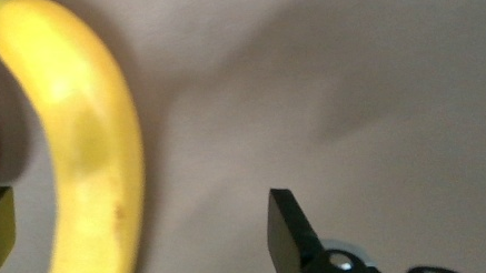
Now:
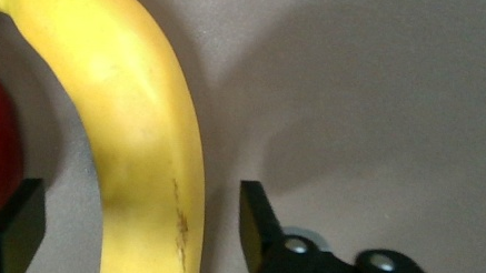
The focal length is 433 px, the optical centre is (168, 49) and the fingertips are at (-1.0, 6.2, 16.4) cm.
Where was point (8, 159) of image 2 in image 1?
out of view
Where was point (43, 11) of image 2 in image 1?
[16, 40]
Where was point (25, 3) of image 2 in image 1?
[2, 31]
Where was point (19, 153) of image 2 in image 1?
out of view
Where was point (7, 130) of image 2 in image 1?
out of view
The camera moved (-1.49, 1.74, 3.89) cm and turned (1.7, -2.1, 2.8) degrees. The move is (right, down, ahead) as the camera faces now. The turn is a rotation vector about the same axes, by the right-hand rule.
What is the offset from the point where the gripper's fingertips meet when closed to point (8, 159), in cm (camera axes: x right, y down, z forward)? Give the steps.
In image 1: out of view, so can't triangulate
Depth ≈ 15.8 cm
Right of the camera = (x - centre x) × depth / focal length = (8 - 168) × 15.8 / 433 = -5.8 cm
Down from the camera = (y - centre y) × depth / focal length = (159 - 49) × 15.8 / 433 = 4.0 cm
From the fingertips = (right, down, depth) - fingertips = (-5.8, 4.0, 15.8) - (-1.0, 6.2, 16.4) = (-4.8, -2.2, -0.6) cm
Is that point where the fingertips would close? no
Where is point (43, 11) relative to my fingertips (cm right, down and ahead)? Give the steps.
In image 1: (16, 40)
Lens distortion: small
With the camera's turn undone = (16, 40) rotated by (-1.7, 2.1, -2.8) degrees = (34, 60)
Shift in y = 60 - 11 = 49 px
Pixels from centre = 60 - 49 = 11 px
Depth = (focal length × move down - pixels from centre × move ahead) / shift = (433 × 1.74 - 11 × 3.89) / 49 = (753.42 - 42.79) / 49 = 710.63 / 49 = 14.5 cm
Right of the camera = (x - centre x) × depth / focal length = (43 - 168) × 14.5 / 433 = -4.2 cm
Down from the camera = (y - centre y) × depth / focal length = (11 - 49) × 14.5 / 433 = -1.3 cm
From the fingertips = (right, down, depth) - fingertips = (-4.2, -1.3, 14.5) - (-1.0, 6.2, 16.4) = (-3.2, -7.5, -1.9) cm
Is that point where the fingertips would close? no
